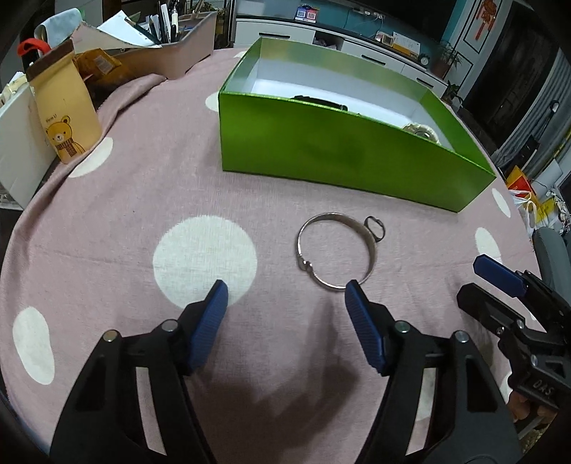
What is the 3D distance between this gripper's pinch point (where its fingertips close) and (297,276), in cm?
1.4

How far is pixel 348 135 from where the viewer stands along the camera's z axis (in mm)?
138

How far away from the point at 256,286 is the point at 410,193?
166 mm

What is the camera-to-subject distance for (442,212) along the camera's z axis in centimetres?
20.3

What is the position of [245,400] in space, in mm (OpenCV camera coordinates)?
(-23, 101, 96)

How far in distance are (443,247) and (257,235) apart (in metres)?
0.181

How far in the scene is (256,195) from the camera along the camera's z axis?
0.554ft

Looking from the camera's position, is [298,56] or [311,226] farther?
[298,56]

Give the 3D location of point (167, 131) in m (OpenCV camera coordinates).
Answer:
(-0.125, -0.100, 0.192)

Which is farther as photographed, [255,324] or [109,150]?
[109,150]

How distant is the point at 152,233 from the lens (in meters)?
0.137

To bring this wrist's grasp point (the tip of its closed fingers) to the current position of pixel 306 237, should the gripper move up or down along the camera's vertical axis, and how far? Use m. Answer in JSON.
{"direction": "up", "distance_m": 0.027}

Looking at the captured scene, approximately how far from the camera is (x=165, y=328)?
6.9 cm

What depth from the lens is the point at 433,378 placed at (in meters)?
0.112

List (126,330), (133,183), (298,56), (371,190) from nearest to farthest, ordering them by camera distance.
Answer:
(126,330)
(133,183)
(371,190)
(298,56)

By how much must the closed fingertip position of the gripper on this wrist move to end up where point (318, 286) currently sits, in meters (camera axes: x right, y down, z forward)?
(0.022, 0.005, 0.010)

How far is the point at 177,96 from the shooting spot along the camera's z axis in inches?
9.08

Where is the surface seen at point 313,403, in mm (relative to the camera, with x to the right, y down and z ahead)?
(17, 108, 101)

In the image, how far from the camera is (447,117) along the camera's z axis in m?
0.217

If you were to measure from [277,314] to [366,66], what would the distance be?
13.05 inches

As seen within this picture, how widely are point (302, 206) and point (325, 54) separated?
0.773 ft

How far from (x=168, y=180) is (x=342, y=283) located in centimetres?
15.9

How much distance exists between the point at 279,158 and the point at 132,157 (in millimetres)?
145

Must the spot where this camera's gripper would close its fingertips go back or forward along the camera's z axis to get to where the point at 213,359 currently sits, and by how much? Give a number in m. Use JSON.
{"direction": "back", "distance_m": 0.024}

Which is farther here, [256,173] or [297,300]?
[256,173]

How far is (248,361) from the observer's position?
110 mm

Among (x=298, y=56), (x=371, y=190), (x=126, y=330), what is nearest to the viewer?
(x=126, y=330)
